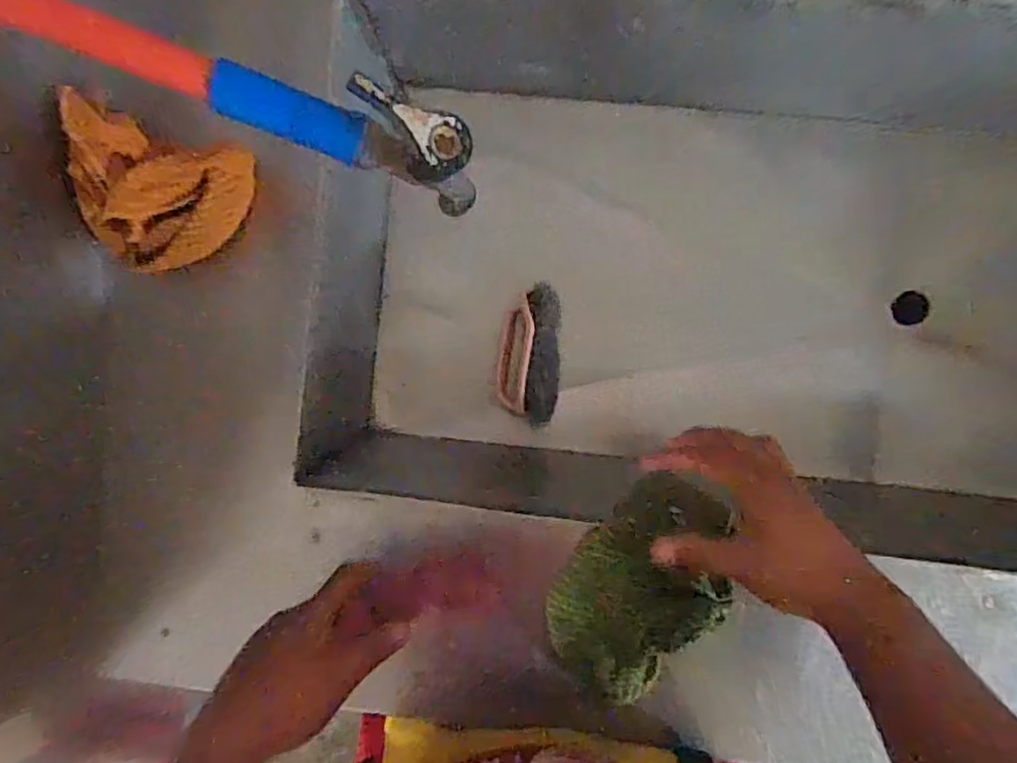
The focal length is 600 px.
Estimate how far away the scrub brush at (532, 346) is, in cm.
68.1
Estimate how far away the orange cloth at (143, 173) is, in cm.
51.2
